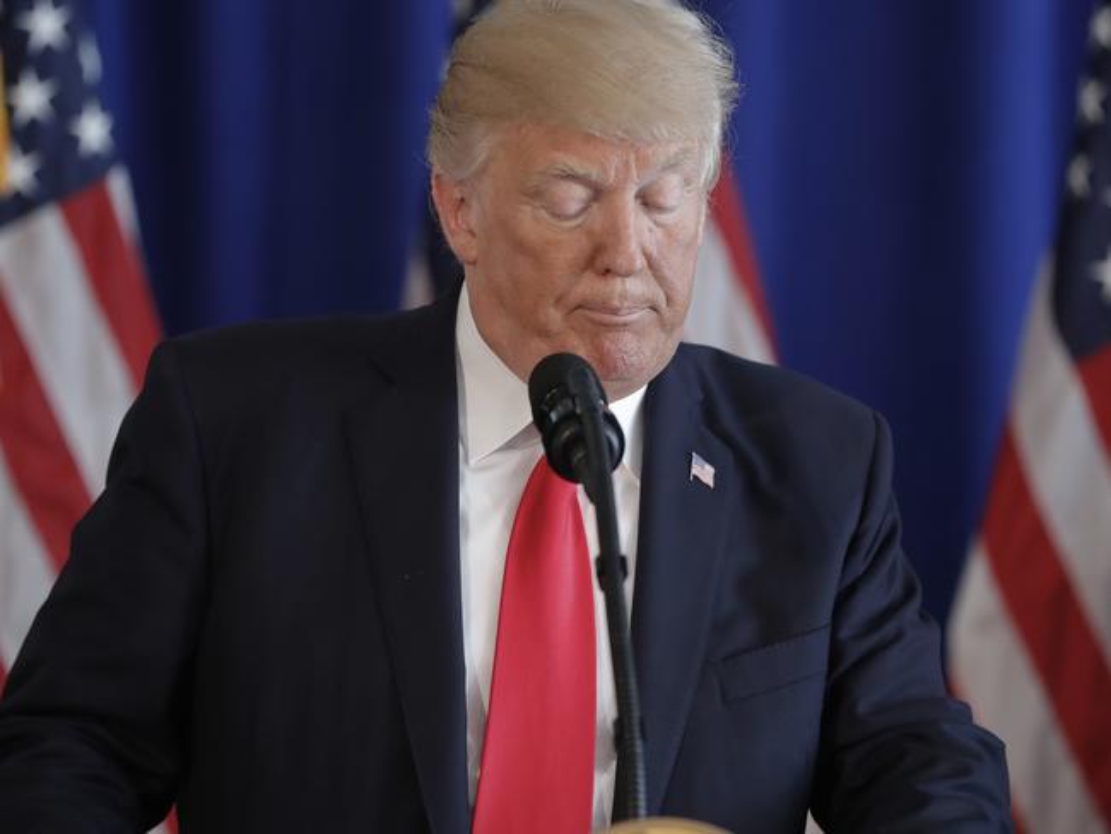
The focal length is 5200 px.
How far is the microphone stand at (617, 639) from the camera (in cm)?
367.8
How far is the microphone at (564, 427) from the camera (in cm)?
375.2
